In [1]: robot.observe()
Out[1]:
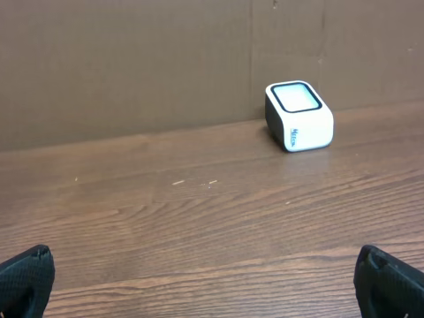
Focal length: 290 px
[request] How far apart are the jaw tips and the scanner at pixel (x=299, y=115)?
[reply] 43.2 centimetres
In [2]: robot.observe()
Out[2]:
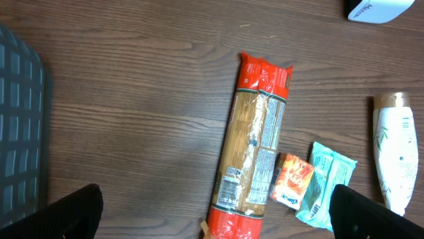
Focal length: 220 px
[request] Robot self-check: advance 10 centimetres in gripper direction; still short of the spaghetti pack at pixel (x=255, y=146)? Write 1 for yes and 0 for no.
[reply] 1
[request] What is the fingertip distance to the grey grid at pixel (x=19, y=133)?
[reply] 27.0 centimetres
